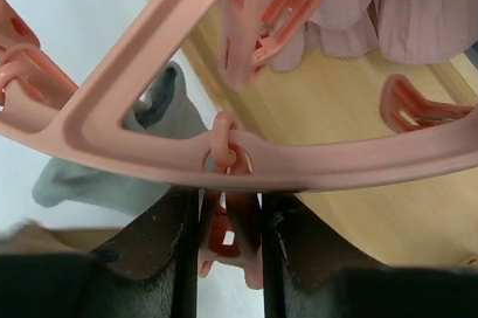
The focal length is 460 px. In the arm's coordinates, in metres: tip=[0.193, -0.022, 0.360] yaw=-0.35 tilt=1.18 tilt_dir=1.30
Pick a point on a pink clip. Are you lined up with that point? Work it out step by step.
Pink clip: at (220, 246)
Where the gripper would land if it went straight down: (233, 167)
Gap right in the image ≈ 0.001 m
Gap up in the image ≈ -0.024 m
Image right, in the arm's axes = (cos(yaw), sin(yaw)) = (cos(-0.35), sin(-0.35)) = (0.939, -0.343)
Image up, in the arm's axes = (-sin(yaw), cos(yaw)) = (0.343, 0.939)
Move = gap right * image right + gap up * image up = 0.001 * (0.939, -0.343) + (-0.024) * (0.343, 0.939) = (-0.007, -0.023) m
Target = tip + move = (0.193, -0.022) + (-0.007, -0.023) = (0.186, -0.045) m
Distance to move = sqrt((-0.007)^2 + (-0.023)^2) = 0.024 m
Lined up (within 0.02 m)? 0.024 >= 0.02, so no
